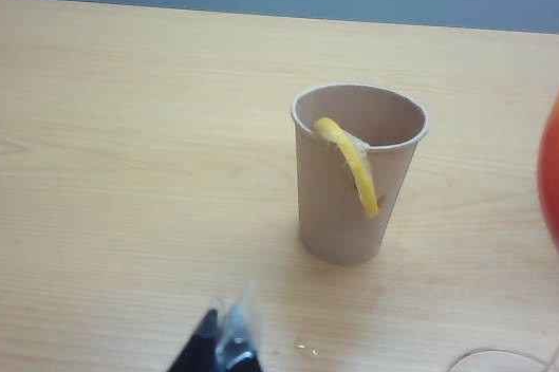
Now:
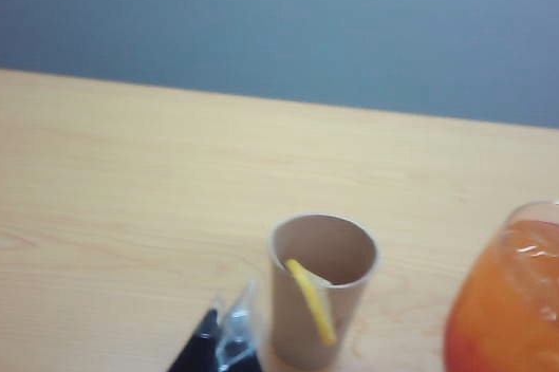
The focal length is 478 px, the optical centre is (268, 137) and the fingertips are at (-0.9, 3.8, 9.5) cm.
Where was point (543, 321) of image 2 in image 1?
out of view
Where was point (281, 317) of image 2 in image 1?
[310, 200]
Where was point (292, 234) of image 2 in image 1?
[320, 101]
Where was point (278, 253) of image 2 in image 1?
[304, 119]
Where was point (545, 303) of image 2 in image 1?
out of view
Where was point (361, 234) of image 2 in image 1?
[405, 101]
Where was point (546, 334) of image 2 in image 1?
out of view
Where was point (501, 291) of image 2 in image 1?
out of view
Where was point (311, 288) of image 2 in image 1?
[347, 141]
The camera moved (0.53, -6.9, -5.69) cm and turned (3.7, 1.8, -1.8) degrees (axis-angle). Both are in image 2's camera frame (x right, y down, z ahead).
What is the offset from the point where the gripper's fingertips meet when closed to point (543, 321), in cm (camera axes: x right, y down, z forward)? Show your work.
In image 1: out of view, so can't triangulate
Depth ≈ 17.9 cm
Right of the camera = (x - centre x) · depth / focal length = (543 - 268) · 17.9 / 478 = 10.3 cm
Down from the camera = (y - centre y) · depth / focal length = (321 - 137) · 17.9 / 478 = 6.9 cm
Offset = (right, down, depth) - fingertips = (10.3, 6.9, 17.9) - (-0.9, 3.8, 9.5) = (11.2, 3.1, 8.4) cm
Between the fingers? no
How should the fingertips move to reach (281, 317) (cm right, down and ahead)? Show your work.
In image 1: (310, 200)
Lens distortion: small
With the camera's turn undone = (310, 200) rotated by (-3.7, -1.8, 1.8) degrees = (293, 233)
Parallax in y = 233 - 317 = -84 px
Pixels from centre = 233 - 137 = 96 px
Depth = (focal length · move down - pixels from centre · move ahead) / parallax = (478 · (-6.9) - 96 · (-5.69)) / (-84) = (-3298.2 - (-546.24)) / (-84) = -2751.96 / (-84) = 32.8 cm
Right of the camera = (x - centre x) · depth / focal length = (281 - 268) · 32.8 / 478 = 0.9 cm
Down from the camera = (y - centre y) · depth / focal length = (317 - 137) · 32.8 / 478 = 12.4 cm
Offset = (right, down, depth) - fingertips = (0.9, 12.4, 32.8) - (-0.9, 3.8, 9.5) = (1.8, 8.6, 23.3) cm
Between the fingers? no
